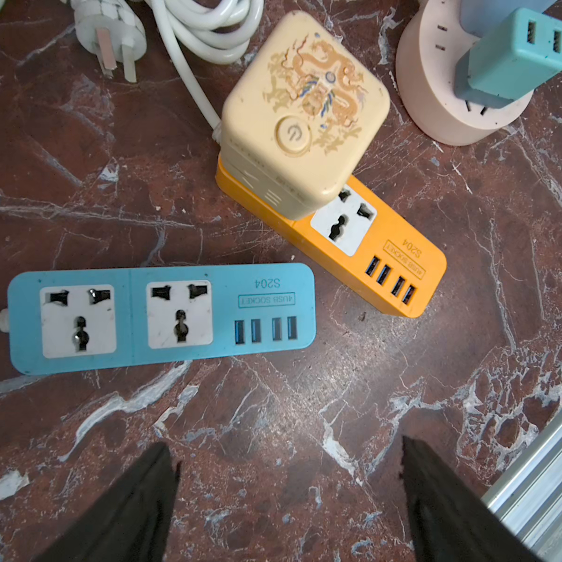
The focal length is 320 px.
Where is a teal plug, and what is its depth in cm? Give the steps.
Location: (521, 53)
Edges: (489, 33), (535, 87)
Span in pixels = sqrt((535 - 489)**2 + (87 - 33)**2) = 71 px
Physical span ~ 4.2 cm
Distance = focal length * physical span / span in pixels = 320 * 4.2 / 71 = 18.9 cm
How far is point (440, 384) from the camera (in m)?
0.247
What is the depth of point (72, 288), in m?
0.161
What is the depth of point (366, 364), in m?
0.232
